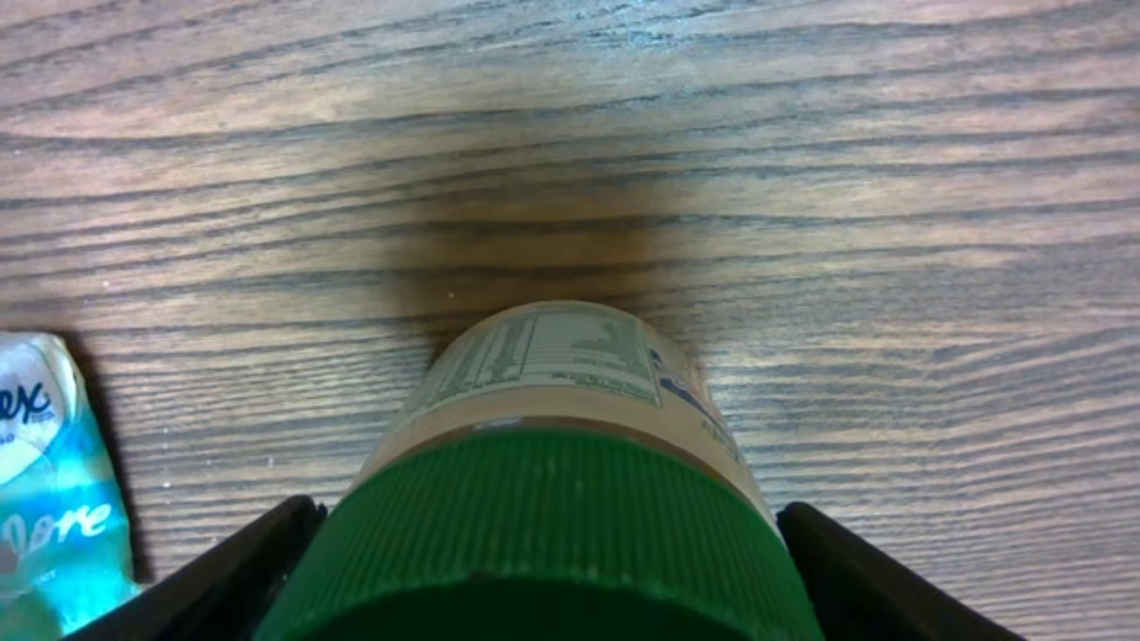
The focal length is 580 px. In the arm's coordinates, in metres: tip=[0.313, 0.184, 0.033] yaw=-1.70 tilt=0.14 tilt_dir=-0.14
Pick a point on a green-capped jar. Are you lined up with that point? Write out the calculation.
Green-capped jar: at (556, 381)
Where the gripper would land: (564, 420)
Offset right in the picture ≈ -0.001 m
Offset up in the picture ≈ 0.027 m
Picture right, in the arm's axes = (cos(yaw), sin(yaw)) = (cos(-1.70), sin(-1.70)) = (-0.129, -0.992)
Picture up, in the arm's axes = (-sin(yaw), cos(yaw)) = (0.992, -0.129)
Move = offset right × picture right + offset up × picture up = -0.001 × (-0.129, -0.992) + 0.027 × (0.992, -0.129) = (0.027, -0.002) m
New position = tip + move = (0.313, 0.184) + (0.027, -0.002) = (0.340, 0.182) m
Distance to move = √(0.027² + (-0.002)²) = 0.027 m
Lined up (within 0.02 m)? 0.027 ≥ 0.02, so no
